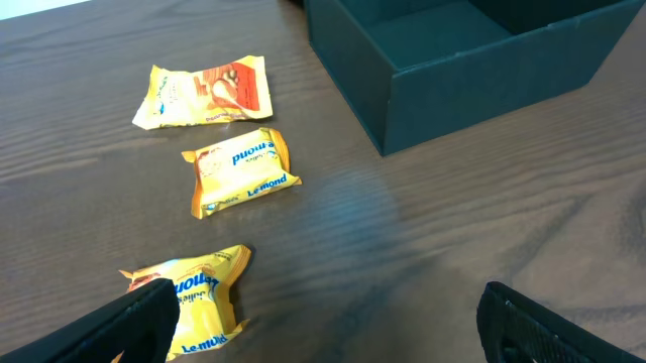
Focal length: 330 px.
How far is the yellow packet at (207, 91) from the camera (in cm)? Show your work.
True size ≈ 11.3 cm
Edge pixels: (144, 99), (267, 85)
Size in the image = √((267 − 144)² + (99 − 85)²) = 124 px
Depth = focal length × true size ÷ size in the image = 330 × 11.3 ÷ 124 = 30.1 cm
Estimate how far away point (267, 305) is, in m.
0.201
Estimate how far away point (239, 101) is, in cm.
28.0
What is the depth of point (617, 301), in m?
0.186
